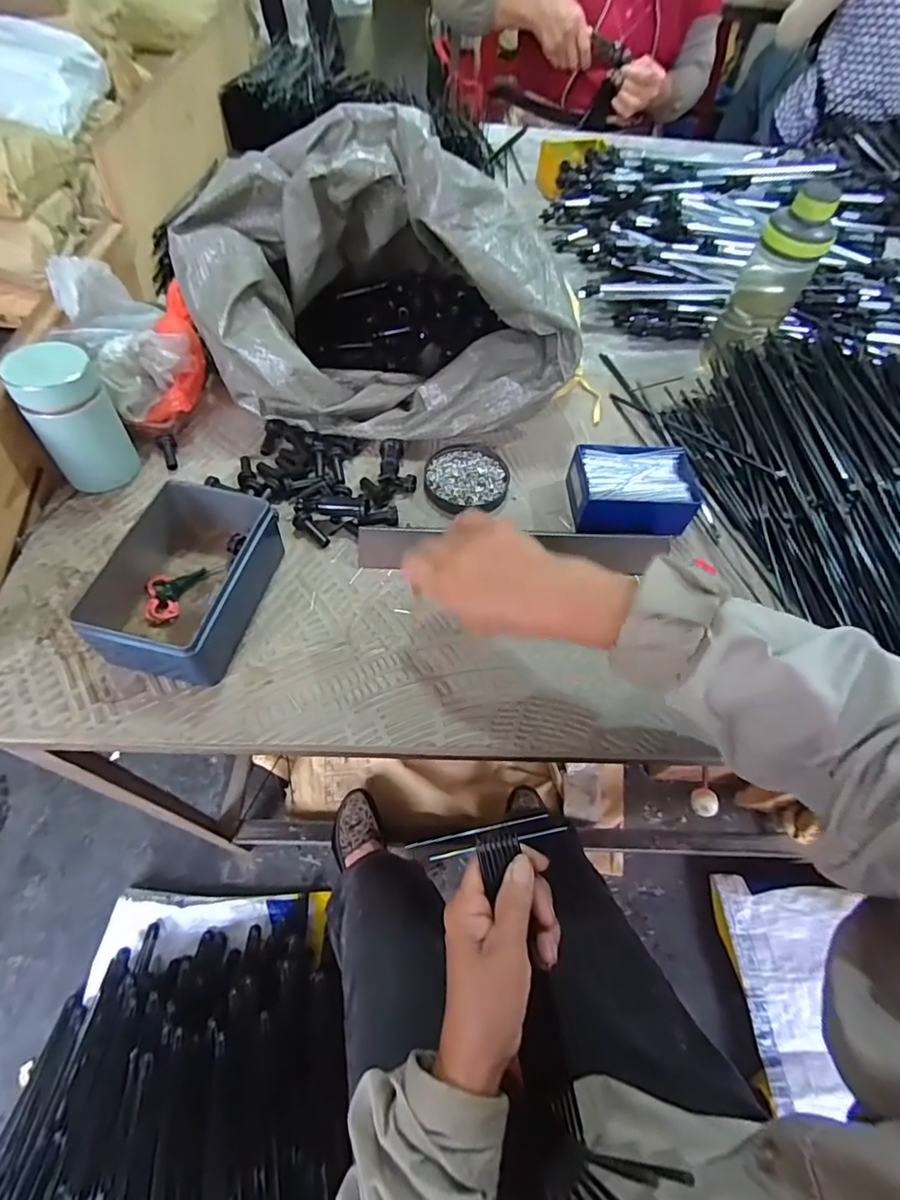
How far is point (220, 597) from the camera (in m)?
0.400
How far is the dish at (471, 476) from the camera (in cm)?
54.2
